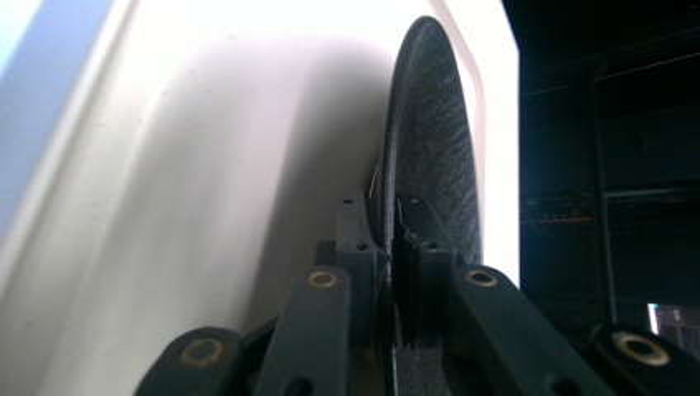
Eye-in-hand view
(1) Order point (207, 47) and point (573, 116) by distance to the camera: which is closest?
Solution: In the depth comparison of point (207, 47) and point (573, 116), the closer one is point (207, 47).
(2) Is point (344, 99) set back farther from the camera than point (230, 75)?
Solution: Yes.
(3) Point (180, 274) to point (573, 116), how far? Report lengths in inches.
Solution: The 3D distance between point (180, 274) and point (573, 116) comes to 59.5 inches.
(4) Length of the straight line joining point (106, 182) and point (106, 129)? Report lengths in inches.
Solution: Going straight from point (106, 182) to point (106, 129) covers 0.5 inches.
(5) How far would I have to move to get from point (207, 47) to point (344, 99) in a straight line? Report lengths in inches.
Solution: Point (207, 47) and point (344, 99) are 2.7 inches apart.
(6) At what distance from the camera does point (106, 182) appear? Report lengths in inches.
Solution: From the viewpoint of this photo, point (106, 182) is 3.3 inches away.
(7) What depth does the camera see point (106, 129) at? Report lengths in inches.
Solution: Relative to the camera, point (106, 129) sits at a depth of 3.3 inches.
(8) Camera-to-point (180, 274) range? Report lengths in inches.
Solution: From where the picture was taken, point (180, 274) is about 3.8 inches away.
